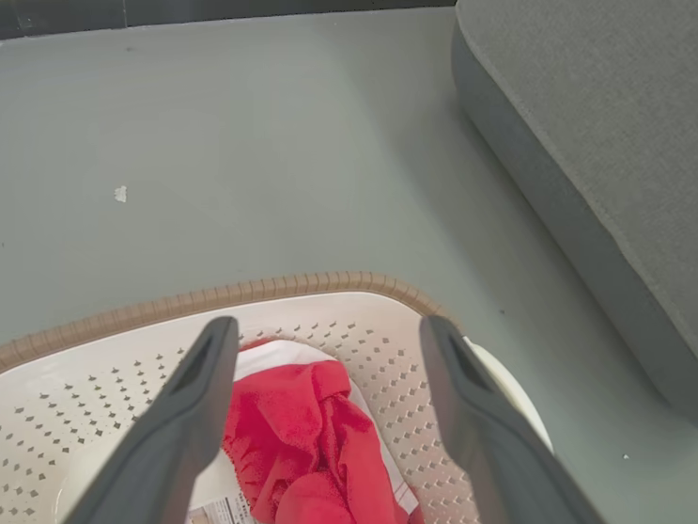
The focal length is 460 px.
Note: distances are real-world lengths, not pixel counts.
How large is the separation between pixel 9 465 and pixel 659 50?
0.522 m

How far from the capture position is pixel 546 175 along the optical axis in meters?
0.445

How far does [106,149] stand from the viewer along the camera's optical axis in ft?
1.459

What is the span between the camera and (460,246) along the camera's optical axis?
0.514 meters

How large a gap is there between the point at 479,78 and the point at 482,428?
480 millimetres

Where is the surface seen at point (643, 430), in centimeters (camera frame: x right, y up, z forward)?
(30.2, -17.2, 46.8)

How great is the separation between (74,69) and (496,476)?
1.875ft

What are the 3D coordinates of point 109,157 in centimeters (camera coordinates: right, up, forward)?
(-23.3, 10.2, 44.1)

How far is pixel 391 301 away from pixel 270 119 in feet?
1.088

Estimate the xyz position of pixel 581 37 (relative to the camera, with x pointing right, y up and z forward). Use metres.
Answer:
(0.194, 0.188, 0.383)

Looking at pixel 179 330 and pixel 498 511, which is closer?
pixel 498 511

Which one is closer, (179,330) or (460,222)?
(179,330)

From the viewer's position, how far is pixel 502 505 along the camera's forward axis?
2.45 inches

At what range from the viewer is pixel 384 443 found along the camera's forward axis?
1.081 ft

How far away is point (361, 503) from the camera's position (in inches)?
9.32

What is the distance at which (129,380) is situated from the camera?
281 millimetres

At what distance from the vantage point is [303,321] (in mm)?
296

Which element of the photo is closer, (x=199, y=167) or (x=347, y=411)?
(x=347, y=411)

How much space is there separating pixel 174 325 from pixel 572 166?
1.181 feet

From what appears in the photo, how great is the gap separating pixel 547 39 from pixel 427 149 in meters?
0.192

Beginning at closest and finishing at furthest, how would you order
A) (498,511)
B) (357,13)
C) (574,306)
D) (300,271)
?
1. (498,511)
2. (300,271)
3. (574,306)
4. (357,13)

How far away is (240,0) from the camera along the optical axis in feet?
1.853

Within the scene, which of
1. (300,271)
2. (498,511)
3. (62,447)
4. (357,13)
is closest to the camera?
(498,511)
